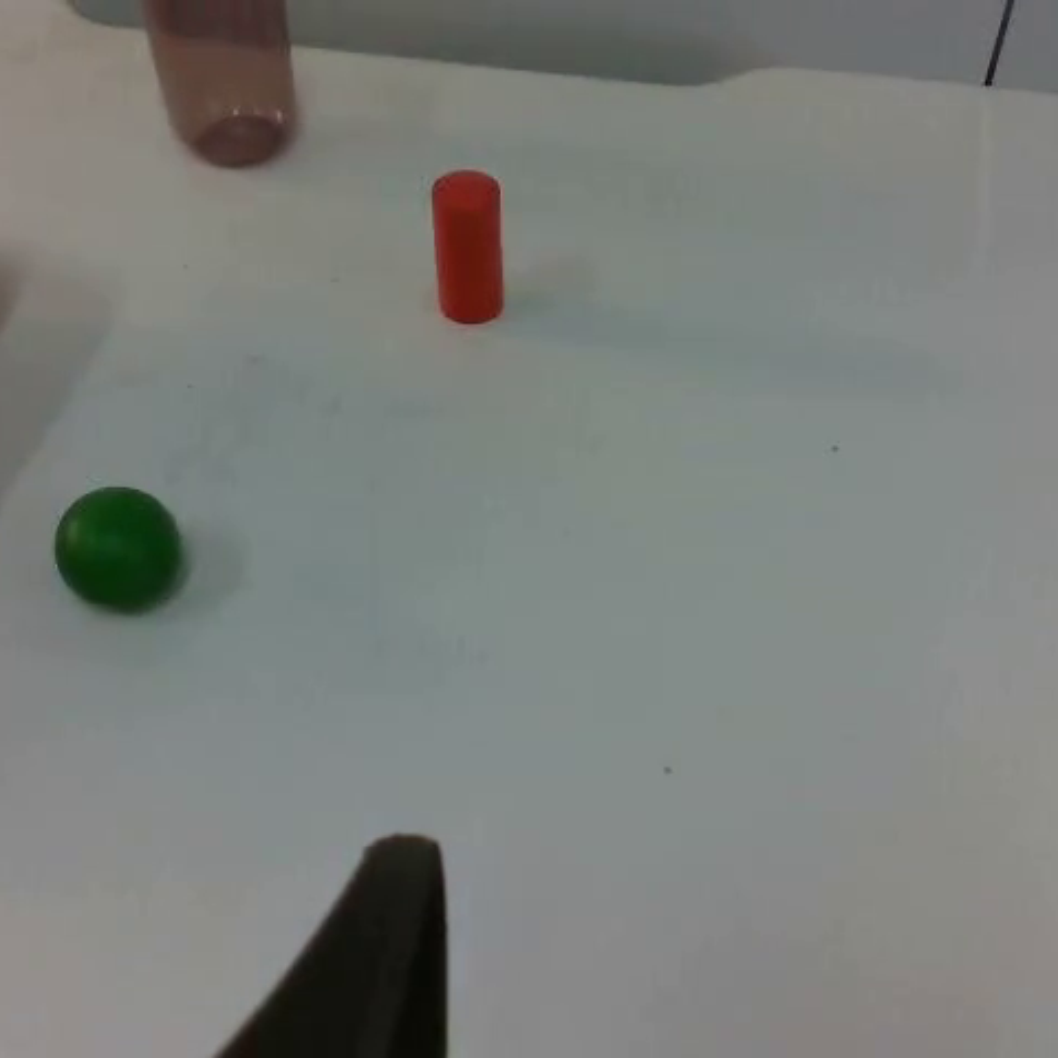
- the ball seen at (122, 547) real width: 4.5 centimetres.
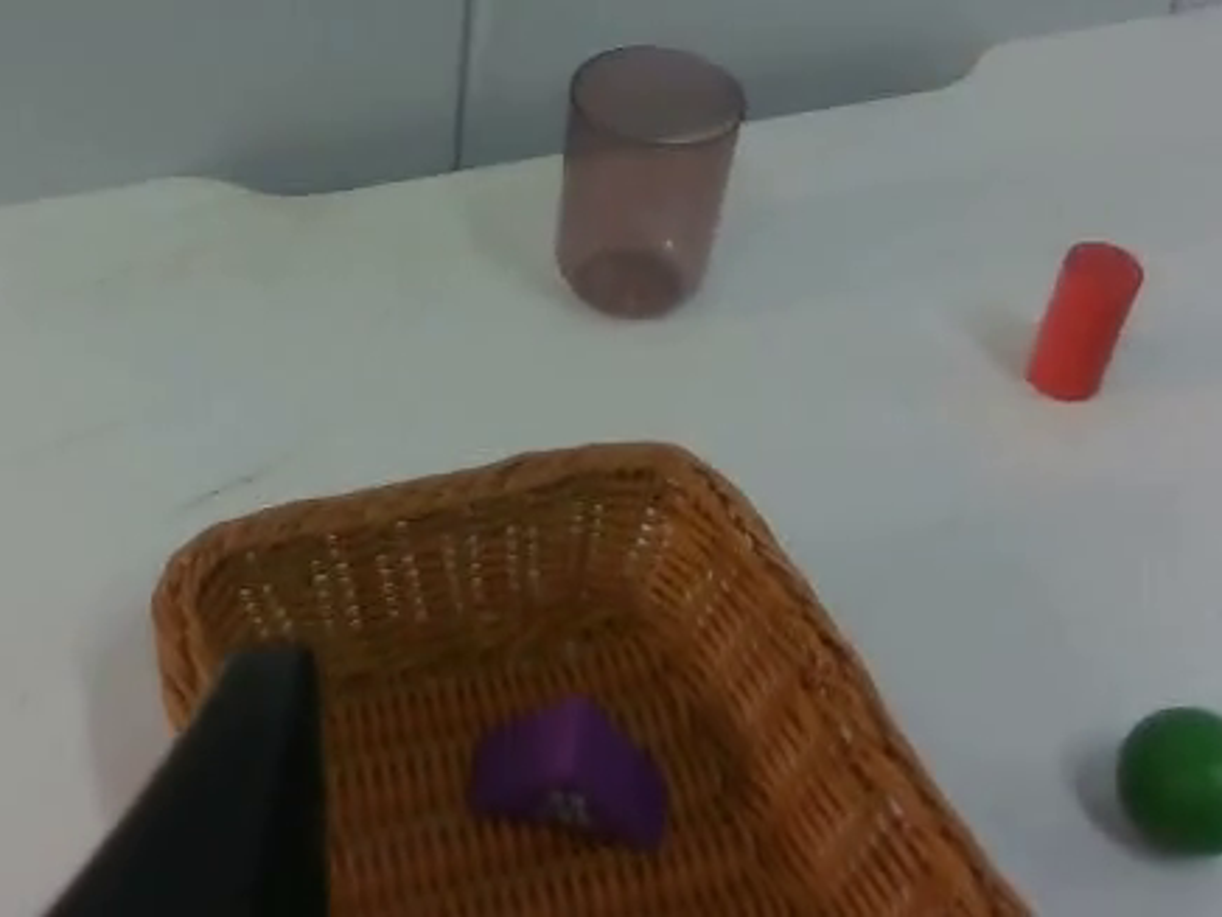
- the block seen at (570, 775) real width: 4.2 centimetres.
